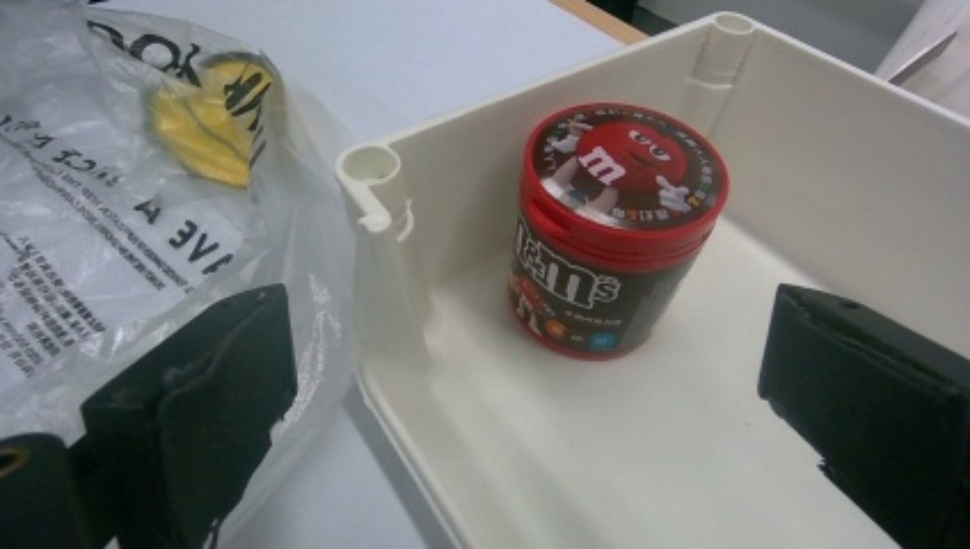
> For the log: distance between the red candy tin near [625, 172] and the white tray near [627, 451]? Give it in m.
0.096 m
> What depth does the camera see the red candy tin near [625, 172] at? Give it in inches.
5.9 in
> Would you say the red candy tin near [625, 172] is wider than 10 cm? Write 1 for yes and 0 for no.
0
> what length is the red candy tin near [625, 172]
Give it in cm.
9.1 cm
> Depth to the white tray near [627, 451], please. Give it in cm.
17.4 cm
